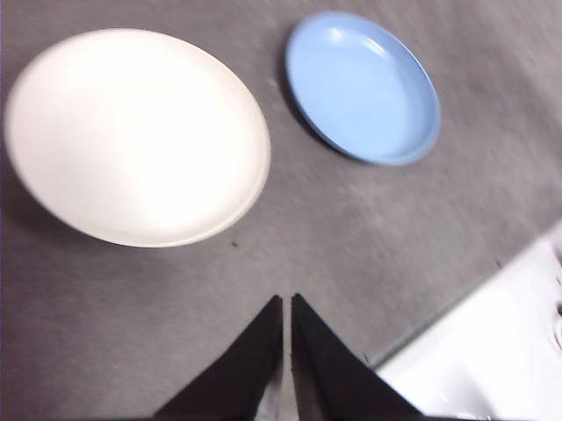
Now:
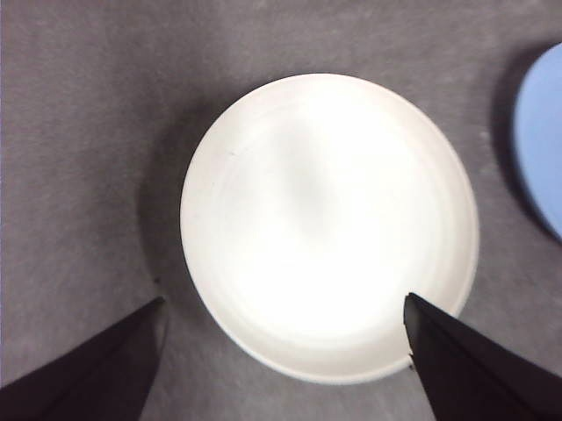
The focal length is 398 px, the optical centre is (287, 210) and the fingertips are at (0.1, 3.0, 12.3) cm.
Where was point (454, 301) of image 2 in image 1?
[251, 191]
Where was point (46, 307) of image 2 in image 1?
out of view
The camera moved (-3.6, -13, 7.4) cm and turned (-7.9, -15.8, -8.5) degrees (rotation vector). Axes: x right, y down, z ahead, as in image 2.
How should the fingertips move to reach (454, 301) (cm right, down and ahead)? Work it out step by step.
In image 1: (251, 191)
Lens distortion: small
With the camera's turn undone = (251, 191) rotated by (7.9, 15.8, 8.5) degrees = (369, 137)
Shift in y = 137 - 301 = -164 px
Pixels from centre = 137 - 210 = -73 px
Depth = (focal length * move down - pixels from centre * move ahead) / shift = (398 * (-13) - (-73) * 7.4) / (-164) = (-5174 - (-540.2)) / (-164) = -4633.8 / (-164) = 28.3 cm
Right of the camera = (x - centre x) * depth / focal length = (454 - 287) * 28.3 / 398 = 11.9 cm
Down from the camera = (y - centre y) * depth / focal length = (301 - 210) * 28.3 / 398 = 6.5 cm
Offset = (right, down, depth) - fingertips = (11.9, 6.5, 28.3) - (0.1, 3.0, 12.3) = (11.8, 3.5, 16.0) cm
Between the fingers? no
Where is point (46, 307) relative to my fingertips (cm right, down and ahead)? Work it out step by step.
In image 1: out of view, so can't triangulate
Depth ≈ 24.8 cm
Right of the camera = (x - centre x) * depth / focal length = (46 - 287) * 24.8 / 398 = -15.0 cm
Down from the camera = (y - centre y) * depth / focal length = (307 - 210) * 24.8 / 398 = 6.0 cm
Offset = (right, down, depth) - fingertips = (-15.0, 6.0, 24.8) - (0.1, 3.0, 12.3) = (-15.1, 3.0, 12.5) cm
Between the fingers? no
